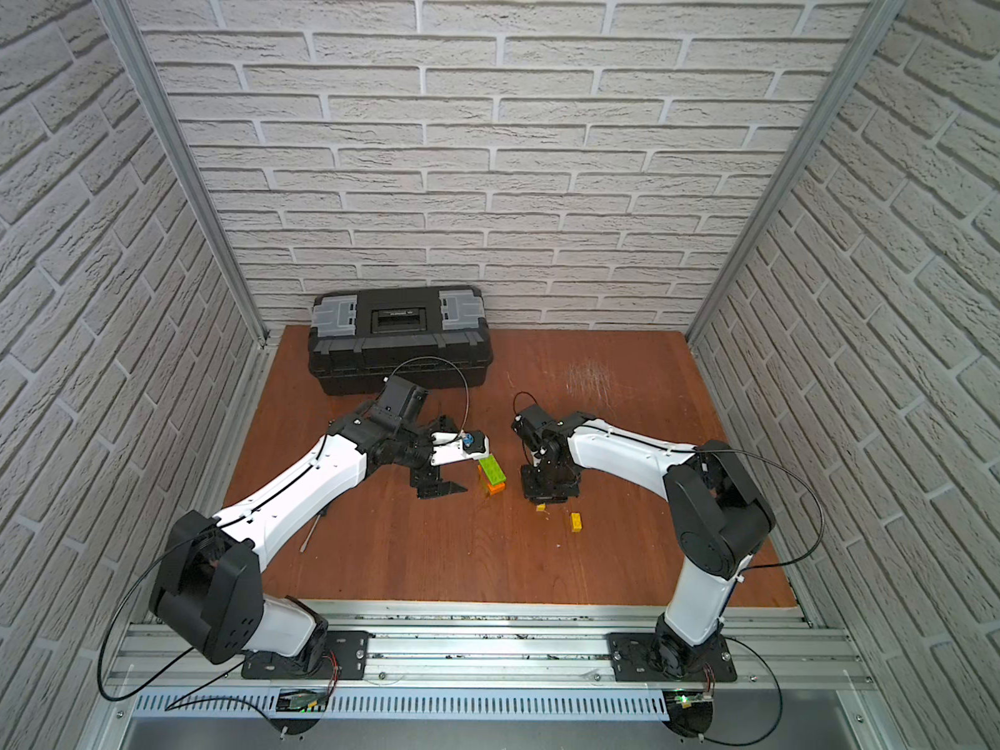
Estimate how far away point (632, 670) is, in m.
0.74
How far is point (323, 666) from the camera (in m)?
0.74
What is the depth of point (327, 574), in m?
0.84
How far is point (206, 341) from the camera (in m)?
1.01
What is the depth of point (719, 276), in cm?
110.7
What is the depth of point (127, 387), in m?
0.76
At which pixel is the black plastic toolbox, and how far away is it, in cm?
(419, 337), 98.3 cm
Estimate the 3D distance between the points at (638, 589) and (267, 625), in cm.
63.6
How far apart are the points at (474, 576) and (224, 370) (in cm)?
75.0
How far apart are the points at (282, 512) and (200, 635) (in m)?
0.13
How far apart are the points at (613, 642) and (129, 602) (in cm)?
71.8
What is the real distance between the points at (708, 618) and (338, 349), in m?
0.79
